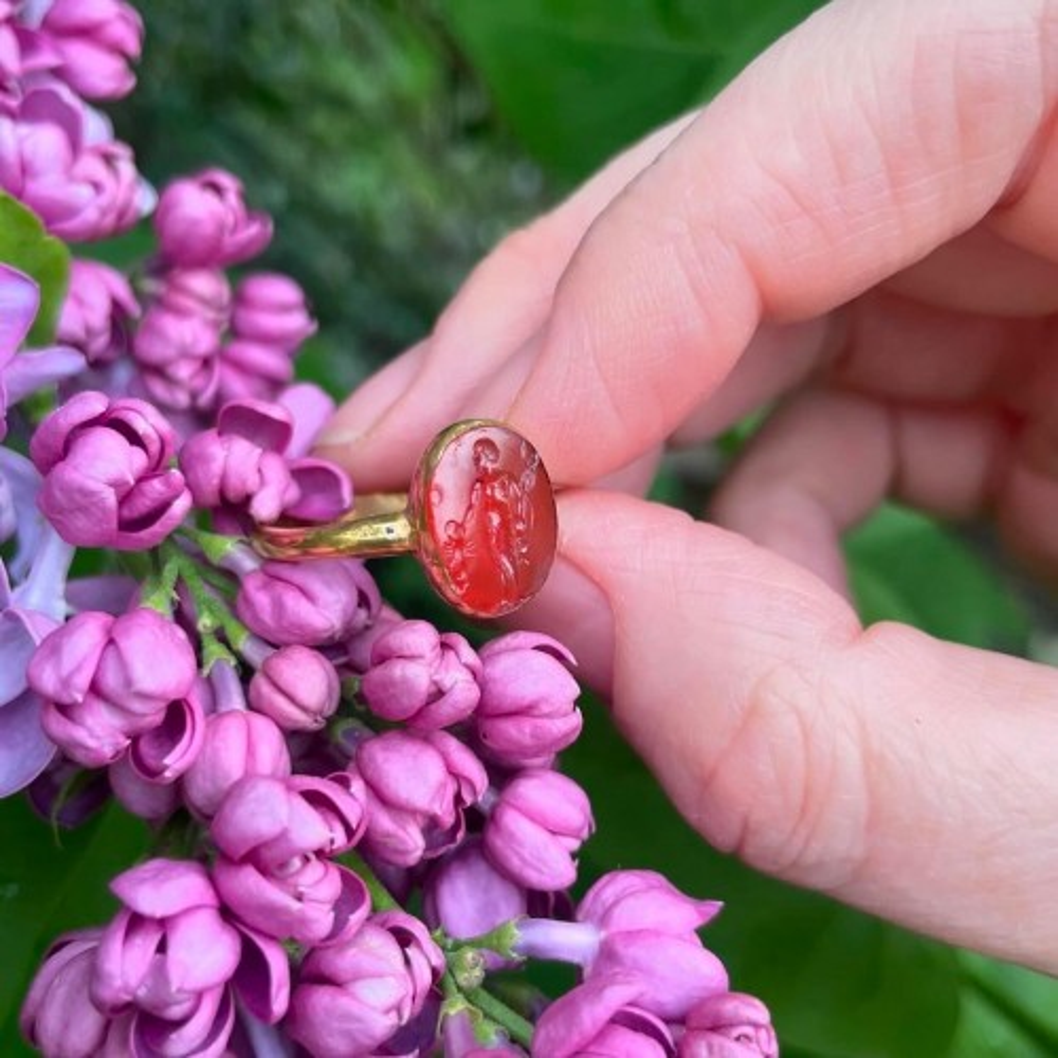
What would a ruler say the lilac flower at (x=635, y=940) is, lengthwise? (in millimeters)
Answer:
14 mm
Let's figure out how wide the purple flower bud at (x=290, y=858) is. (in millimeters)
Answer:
10 mm
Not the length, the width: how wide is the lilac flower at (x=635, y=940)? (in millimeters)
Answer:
9 mm
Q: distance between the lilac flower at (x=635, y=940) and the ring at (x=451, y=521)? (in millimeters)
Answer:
31 mm
